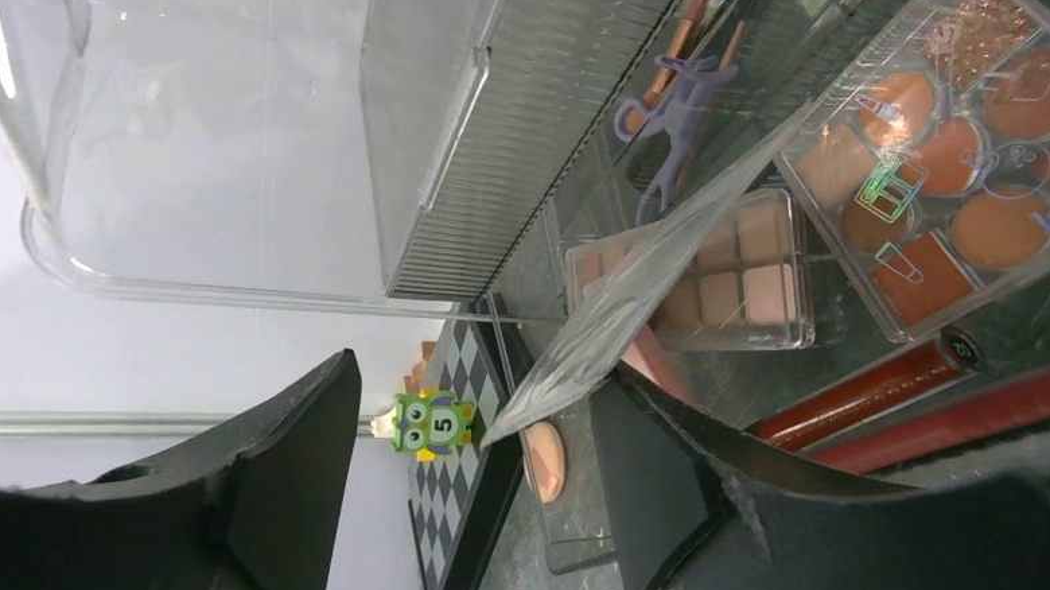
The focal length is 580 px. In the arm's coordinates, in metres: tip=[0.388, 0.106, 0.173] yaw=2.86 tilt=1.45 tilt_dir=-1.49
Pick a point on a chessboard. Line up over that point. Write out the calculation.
Chessboard: pixel (463, 485)
Spot straight below the gripper: (822, 385)
Gap right in the image ≈ -0.394 m
Gap up in the image ≈ -0.036 m
Image right, in the arm's axes = (cos(yaw), sin(yaw)) = (cos(2.86), sin(2.86)) = (-0.961, 0.278)
Image up, in the arm's axes = (-sin(yaw), cos(yaw)) = (-0.278, -0.961)
Move = gap right × image right + gap up × image up = -0.394 × (-0.961, 0.278) + (-0.036) × (-0.278, -0.961) = (0.389, -0.075) m
Goal = tip + move = (0.388, 0.106) + (0.389, -0.075) = (0.777, 0.031) m
Distance to move = √(0.389² + (-0.075)²) = 0.396 m
Lined up before the move (within 0.02 m)? 0.396 ≥ 0.02, so no
